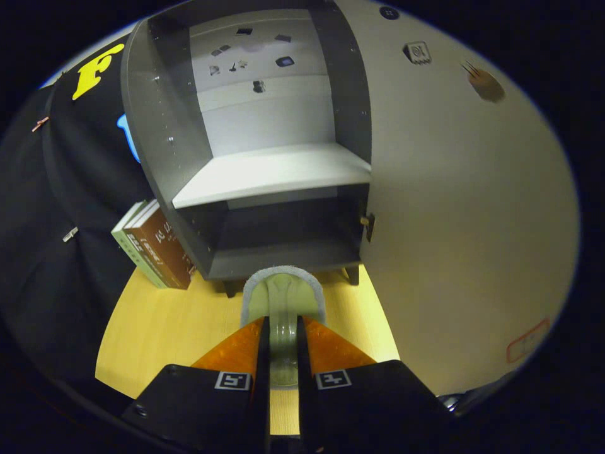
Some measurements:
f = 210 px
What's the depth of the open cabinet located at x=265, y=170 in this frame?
It's 14.4 inches away.

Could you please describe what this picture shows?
A fisheye view shows a gripper with orange and black fingers in front of an open grey cabinet with a white shelf, on a pale wooden surface with books standing to the left and dark fabric behind.

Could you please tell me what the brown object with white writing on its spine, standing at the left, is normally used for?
It looks like a book, which is normally used for reading.

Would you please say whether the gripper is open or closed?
The gripper's fingers look nearly closed, with only a narrow gap between them.

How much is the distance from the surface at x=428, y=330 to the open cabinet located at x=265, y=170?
15.4 inches

